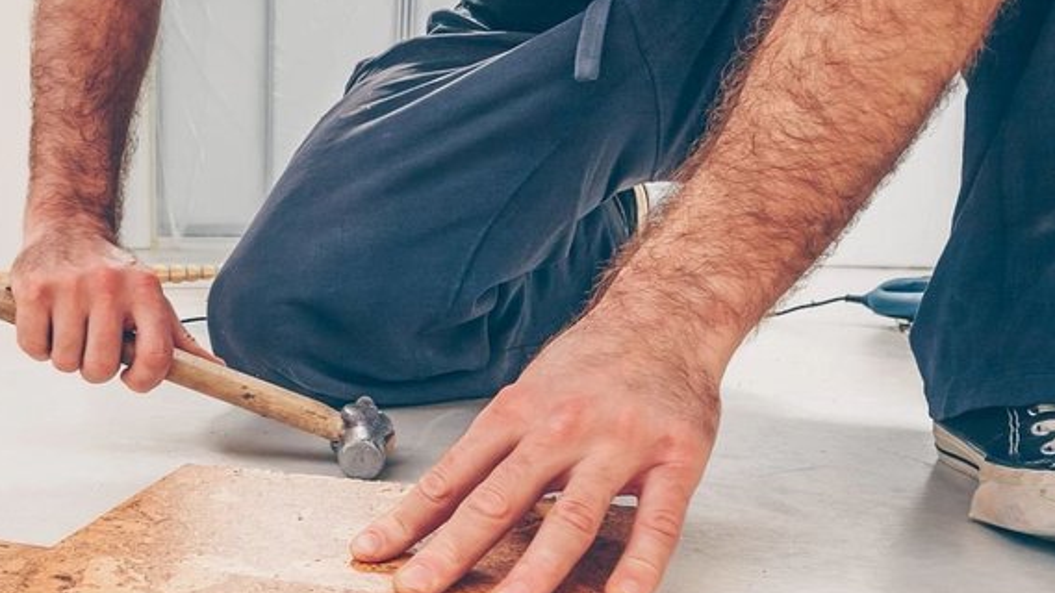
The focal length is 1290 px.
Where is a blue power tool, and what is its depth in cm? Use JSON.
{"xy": [879, 299], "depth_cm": 160.1}
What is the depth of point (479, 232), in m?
0.948
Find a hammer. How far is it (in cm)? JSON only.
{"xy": [241, 390], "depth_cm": 79.6}
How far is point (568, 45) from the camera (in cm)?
89.9
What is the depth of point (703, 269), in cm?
66.2
